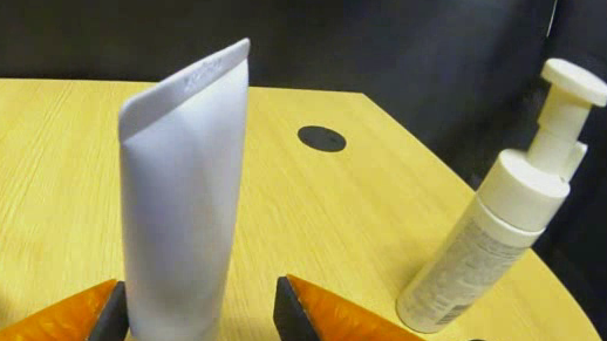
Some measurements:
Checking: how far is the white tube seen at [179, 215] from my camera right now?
88 millimetres
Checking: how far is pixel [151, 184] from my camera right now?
82 millimetres
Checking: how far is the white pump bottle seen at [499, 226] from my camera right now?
143 millimetres
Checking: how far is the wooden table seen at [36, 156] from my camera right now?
249 millimetres
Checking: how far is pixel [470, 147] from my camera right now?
667 millimetres
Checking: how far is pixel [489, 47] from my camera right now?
532 millimetres
